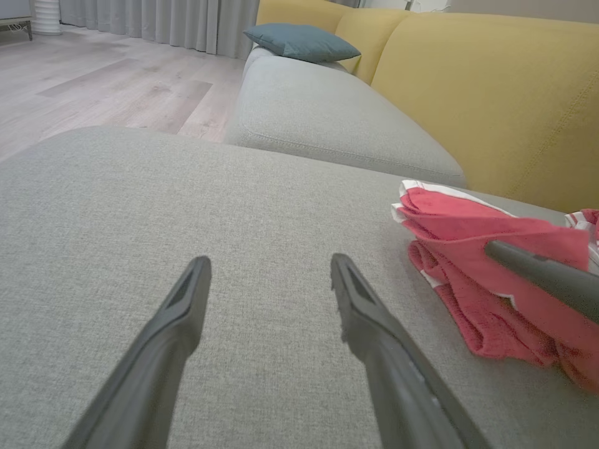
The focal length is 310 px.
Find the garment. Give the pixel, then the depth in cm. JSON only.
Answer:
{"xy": [450, 231], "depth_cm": 23.7}

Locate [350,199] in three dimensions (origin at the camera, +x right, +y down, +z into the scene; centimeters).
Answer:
(5.8, -2.8, 36.5)

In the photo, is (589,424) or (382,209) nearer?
(589,424)

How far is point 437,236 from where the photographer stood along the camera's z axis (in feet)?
0.808

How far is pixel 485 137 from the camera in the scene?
76.9 centimetres

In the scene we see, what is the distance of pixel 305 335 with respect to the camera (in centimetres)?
20.4

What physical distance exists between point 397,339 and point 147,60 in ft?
9.766

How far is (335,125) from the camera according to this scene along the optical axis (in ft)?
2.308

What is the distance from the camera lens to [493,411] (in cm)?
19.7

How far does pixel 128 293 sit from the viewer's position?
0.193 metres

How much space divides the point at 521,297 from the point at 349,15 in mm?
2547

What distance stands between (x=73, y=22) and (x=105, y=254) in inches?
163.50

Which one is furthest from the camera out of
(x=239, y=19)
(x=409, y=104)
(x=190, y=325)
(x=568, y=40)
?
(x=239, y=19)

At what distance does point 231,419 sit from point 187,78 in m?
2.438

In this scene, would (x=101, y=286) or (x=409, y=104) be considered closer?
(x=101, y=286)

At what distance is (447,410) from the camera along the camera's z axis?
5.8 centimetres

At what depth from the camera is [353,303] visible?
84mm

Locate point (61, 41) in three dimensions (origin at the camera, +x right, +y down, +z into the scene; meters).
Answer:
(-1.961, -1.526, 2.327)
